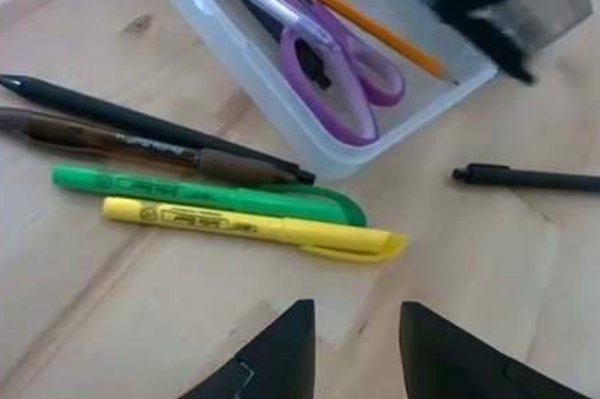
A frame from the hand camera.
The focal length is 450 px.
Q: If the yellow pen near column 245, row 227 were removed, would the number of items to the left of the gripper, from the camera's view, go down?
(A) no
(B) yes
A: (B) yes
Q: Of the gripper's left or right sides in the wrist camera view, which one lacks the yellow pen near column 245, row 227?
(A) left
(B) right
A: (B) right
